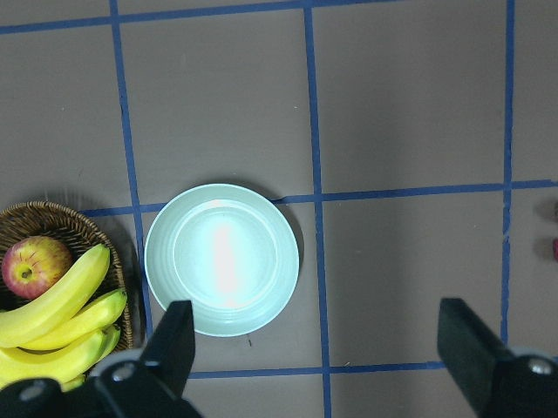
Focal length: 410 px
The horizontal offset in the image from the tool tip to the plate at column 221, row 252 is 10 centimetres to the left.
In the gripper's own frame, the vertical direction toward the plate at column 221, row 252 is down.
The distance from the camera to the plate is 53 centimetres.
